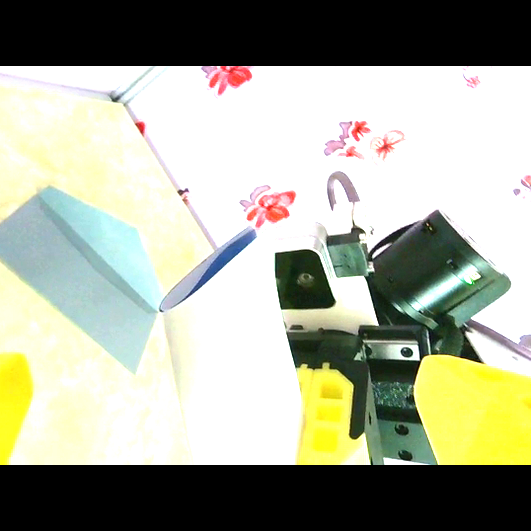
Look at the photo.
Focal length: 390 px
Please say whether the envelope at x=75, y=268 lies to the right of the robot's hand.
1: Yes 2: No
2
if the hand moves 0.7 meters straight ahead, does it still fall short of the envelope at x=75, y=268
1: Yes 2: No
2
